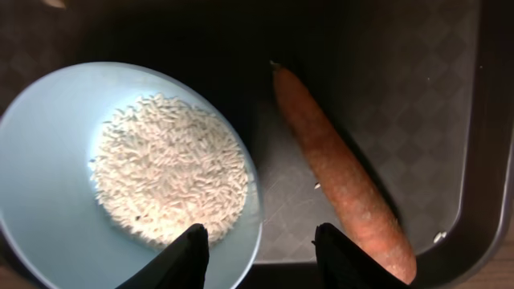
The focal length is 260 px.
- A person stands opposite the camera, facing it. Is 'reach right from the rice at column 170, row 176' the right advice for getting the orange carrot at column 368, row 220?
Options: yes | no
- no
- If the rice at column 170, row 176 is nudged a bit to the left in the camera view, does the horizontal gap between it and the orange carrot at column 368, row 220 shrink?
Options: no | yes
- no
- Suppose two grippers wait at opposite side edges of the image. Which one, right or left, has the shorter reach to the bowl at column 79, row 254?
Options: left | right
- left
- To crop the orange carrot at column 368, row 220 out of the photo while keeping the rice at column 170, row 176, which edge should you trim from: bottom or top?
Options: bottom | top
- bottom
